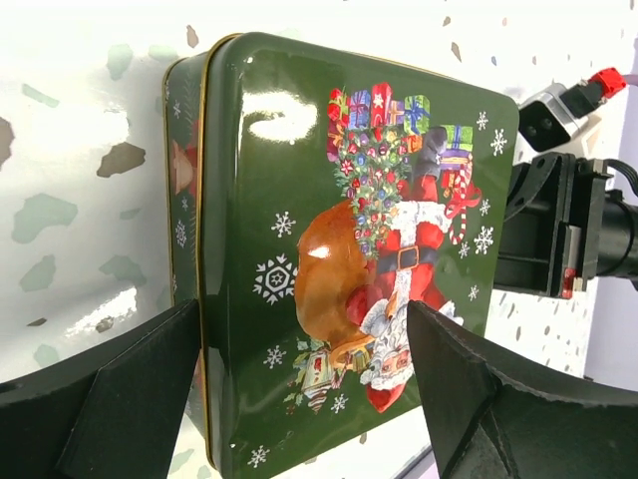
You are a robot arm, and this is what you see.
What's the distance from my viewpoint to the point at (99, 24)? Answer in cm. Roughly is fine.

14

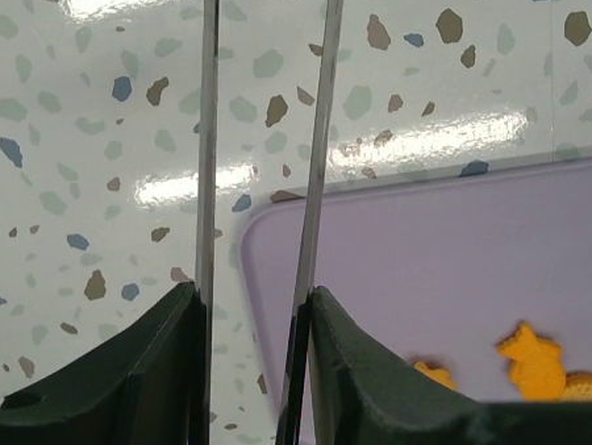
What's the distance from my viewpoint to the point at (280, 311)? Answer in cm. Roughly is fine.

37

